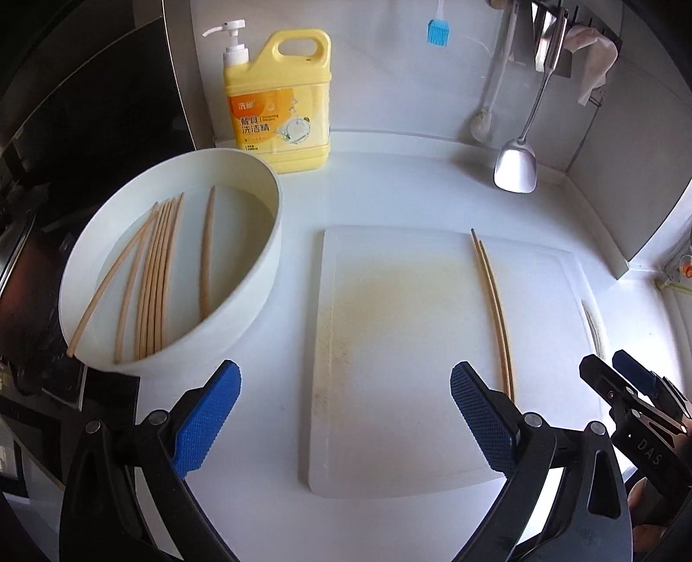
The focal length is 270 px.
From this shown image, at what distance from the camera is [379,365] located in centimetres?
21.6

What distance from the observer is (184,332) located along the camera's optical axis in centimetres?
21.1

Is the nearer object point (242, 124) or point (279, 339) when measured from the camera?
point (279, 339)

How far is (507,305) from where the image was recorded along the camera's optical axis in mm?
250

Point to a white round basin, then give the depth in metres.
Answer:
(260, 268), 0.185 metres

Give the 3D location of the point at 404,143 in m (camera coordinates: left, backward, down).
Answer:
(-0.099, -0.399, -0.250)

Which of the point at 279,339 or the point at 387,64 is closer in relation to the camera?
the point at 279,339

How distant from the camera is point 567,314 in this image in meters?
0.248

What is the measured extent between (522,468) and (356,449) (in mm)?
161

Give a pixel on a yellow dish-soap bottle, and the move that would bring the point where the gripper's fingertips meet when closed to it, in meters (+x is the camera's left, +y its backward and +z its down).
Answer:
[281,108], offset (0.082, -0.143, -0.264)

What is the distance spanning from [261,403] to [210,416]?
0.143 metres

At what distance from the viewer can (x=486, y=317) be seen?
242 millimetres

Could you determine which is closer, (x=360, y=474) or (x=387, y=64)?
(x=360, y=474)

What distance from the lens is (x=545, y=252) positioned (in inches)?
11.78

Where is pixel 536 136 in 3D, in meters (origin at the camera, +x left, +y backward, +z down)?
(-0.378, -0.359, -0.304)

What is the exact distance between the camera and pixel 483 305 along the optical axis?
24.9 centimetres

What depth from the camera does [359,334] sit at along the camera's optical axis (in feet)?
0.758

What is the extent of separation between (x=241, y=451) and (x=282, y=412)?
0.176ft

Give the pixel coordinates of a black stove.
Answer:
[87,130]

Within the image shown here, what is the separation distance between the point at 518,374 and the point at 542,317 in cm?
8.4
